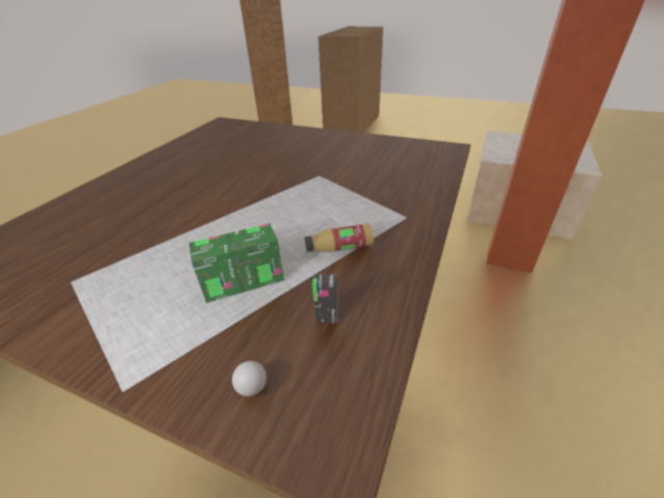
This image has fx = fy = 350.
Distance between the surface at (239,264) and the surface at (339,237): 0.197 m
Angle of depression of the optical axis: 38°
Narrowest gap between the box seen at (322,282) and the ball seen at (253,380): 0.116 m
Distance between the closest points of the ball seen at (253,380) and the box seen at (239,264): 0.163 m
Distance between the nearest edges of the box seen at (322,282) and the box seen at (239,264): 0.099 m
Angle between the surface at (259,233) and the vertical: 90°
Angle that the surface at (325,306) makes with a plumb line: 0°
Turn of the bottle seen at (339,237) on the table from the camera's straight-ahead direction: 79°
